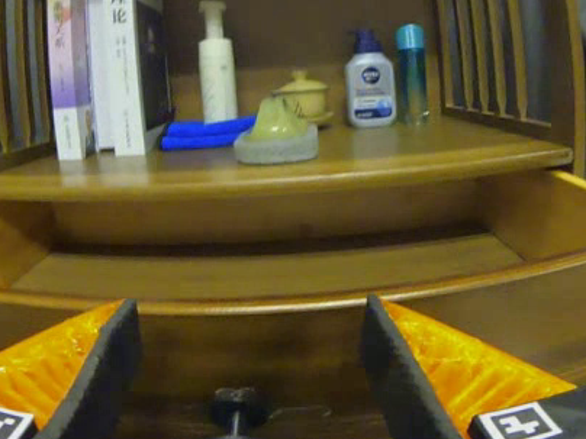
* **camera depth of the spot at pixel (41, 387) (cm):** 9.7
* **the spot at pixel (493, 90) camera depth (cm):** 48.5
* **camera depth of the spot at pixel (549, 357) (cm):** 18.8
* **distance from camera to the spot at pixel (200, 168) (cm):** 40.2
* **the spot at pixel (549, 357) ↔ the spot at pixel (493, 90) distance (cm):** 39.5
